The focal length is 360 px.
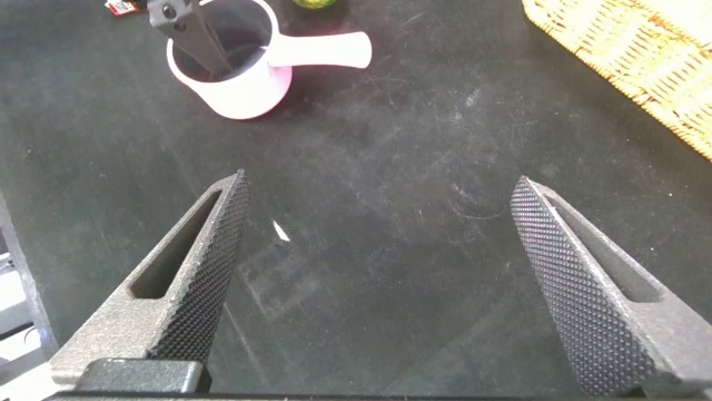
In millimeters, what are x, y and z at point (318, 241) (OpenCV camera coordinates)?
(-26, 27, 269)

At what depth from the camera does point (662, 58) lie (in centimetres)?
23.1

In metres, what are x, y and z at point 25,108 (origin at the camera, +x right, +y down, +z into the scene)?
(-0.320, -0.093, 0.348)

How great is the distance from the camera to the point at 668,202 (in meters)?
0.24

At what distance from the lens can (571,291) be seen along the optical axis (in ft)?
0.29

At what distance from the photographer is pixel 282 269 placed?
26.7 centimetres

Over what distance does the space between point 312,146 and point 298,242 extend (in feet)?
0.26

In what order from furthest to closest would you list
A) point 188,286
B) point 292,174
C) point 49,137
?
1. point 49,137
2. point 292,174
3. point 188,286

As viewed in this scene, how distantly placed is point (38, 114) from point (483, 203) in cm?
41.5

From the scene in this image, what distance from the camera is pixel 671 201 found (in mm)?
244

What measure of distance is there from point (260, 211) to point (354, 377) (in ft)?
0.45

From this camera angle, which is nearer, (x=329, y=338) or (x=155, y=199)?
(x=329, y=338)

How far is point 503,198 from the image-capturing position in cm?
26.0

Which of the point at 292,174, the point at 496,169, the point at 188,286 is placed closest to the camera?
the point at 188,286

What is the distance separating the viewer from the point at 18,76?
1.187 ft

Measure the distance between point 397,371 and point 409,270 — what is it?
0.219ft

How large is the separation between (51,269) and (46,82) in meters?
0.19

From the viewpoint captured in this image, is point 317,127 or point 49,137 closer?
point 317,127

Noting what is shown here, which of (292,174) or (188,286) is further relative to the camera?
(292,174)

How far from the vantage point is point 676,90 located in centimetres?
23.6

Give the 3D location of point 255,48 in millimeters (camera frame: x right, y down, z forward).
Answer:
(-83, -132, 305)

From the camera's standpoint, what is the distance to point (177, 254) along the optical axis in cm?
10.0

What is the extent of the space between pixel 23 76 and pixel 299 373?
40.0cm
